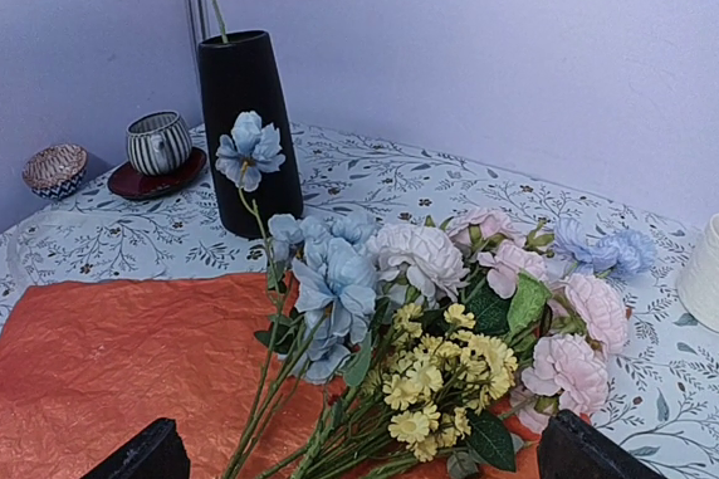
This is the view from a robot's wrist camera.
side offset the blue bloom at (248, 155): left 0.099 m
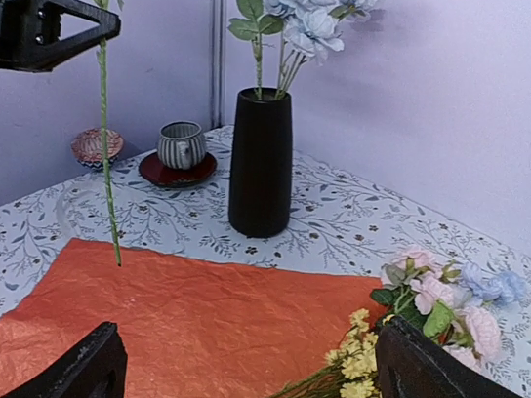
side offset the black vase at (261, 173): right 0.020 m
